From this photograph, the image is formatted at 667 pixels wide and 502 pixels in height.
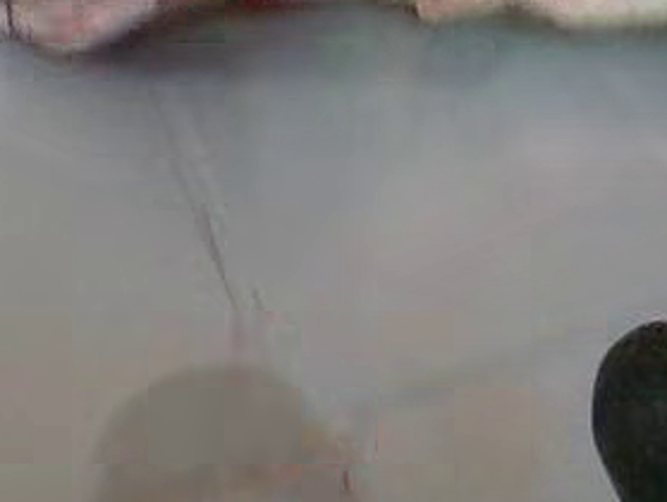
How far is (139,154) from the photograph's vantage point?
7.34 inches

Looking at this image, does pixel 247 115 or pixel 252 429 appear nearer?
pixel 252 429

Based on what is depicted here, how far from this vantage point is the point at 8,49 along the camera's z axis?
209mm

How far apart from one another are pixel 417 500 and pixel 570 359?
1.64 inches

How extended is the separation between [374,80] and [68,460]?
12.3cm

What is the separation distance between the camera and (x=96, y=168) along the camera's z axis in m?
0.180

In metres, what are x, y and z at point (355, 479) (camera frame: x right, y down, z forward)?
(0.003, 0.032, 0.135)

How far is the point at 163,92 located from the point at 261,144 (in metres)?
0.026

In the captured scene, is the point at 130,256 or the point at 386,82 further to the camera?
the point at 386,82

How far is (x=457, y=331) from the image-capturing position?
0.532 ft

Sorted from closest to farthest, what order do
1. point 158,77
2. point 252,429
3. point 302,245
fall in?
point 252,429 < point 302,245 < point 158,77

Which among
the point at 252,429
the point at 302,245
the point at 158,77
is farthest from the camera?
the point at 158,77

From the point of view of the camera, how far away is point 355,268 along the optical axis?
0.558ft

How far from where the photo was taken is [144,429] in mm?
135

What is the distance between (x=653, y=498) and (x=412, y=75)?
14.6 cm

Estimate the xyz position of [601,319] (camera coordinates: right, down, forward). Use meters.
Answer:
(0.045, 0.012, 0.171)

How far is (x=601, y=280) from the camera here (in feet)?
0.589

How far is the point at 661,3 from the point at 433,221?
0.386ft

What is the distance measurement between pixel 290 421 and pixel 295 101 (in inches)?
3.50

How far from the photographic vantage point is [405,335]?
0.522 ft

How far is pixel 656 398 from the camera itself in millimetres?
95

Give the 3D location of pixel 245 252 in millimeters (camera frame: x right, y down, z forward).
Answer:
(-15, 0, 168)

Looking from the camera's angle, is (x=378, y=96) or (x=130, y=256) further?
(x=378, y=96)
